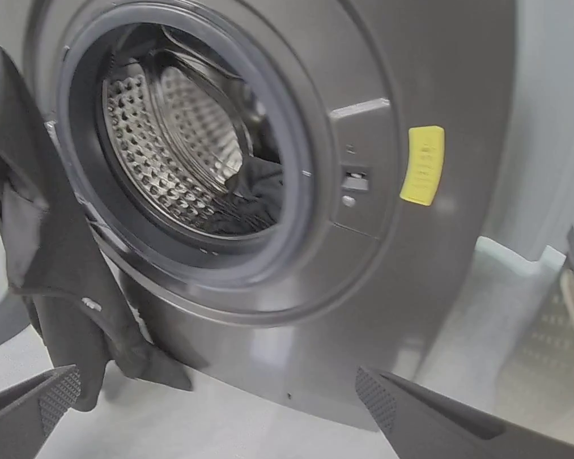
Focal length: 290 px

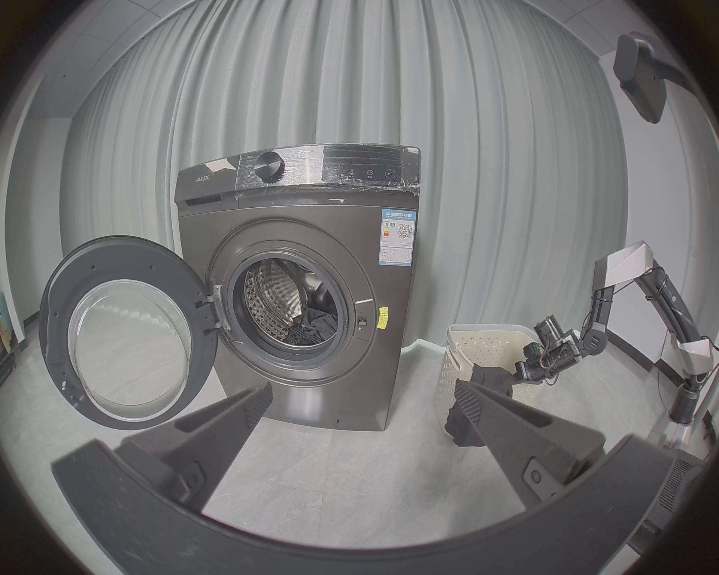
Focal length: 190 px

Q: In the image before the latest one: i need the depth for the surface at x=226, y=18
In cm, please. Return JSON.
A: {"answer_cm": 17.9}
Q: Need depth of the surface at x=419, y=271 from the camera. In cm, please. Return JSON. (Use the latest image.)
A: {"answer_cm": 94.3}
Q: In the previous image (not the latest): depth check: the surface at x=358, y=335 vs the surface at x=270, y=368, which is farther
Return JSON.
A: {"answer": "surface at x=270, y=368"}
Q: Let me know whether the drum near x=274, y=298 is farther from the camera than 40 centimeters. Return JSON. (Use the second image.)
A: {"answer": true}
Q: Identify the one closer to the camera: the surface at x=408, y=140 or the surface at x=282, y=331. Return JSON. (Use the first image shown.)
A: {"answer": "surface at x=408, y=140"}
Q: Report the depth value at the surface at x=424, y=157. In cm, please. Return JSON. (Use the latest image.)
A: {"answer_cm": 76.0}
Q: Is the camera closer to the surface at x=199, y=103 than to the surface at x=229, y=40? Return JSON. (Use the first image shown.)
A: {"answer": false}
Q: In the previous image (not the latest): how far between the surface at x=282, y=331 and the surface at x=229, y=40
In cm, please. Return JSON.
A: {"answer_cm": 32.1}
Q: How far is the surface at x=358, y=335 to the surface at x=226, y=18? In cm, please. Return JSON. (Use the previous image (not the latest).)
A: {"answer_cm": 32.5}
